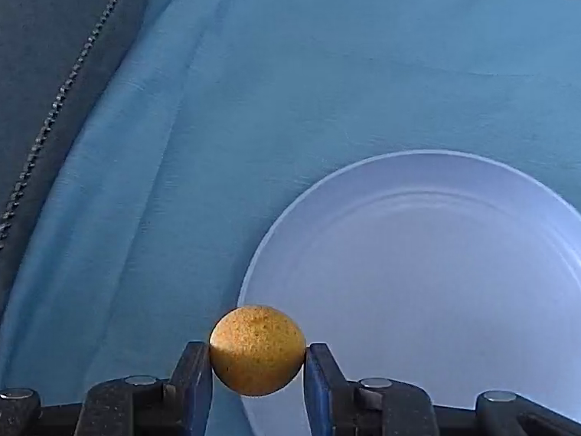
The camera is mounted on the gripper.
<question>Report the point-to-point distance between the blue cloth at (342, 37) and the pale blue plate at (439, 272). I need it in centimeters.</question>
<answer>17.6 cm</answer>
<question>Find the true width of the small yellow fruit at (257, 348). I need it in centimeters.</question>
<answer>2.3 cm</answer>
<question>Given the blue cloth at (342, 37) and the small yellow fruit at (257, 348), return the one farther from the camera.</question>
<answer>the blue cloth</answer>
